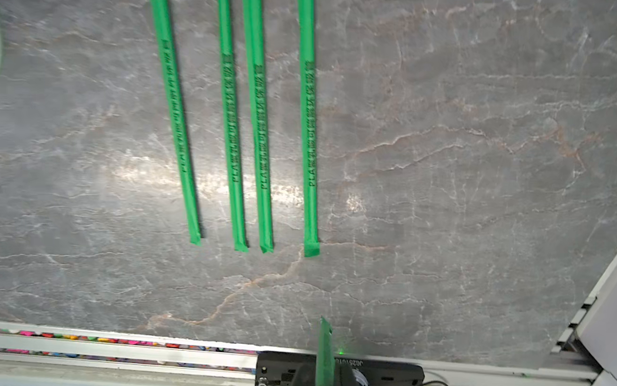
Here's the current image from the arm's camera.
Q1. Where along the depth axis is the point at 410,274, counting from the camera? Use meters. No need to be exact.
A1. 0.31 meters

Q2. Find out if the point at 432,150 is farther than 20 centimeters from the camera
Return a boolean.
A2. true

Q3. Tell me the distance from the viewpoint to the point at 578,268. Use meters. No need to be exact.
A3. 0.30 meters

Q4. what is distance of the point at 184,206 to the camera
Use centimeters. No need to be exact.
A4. 28 centimeters

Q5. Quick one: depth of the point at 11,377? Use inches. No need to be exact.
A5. 15 inches

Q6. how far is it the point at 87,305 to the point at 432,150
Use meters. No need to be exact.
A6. 0.36 meters

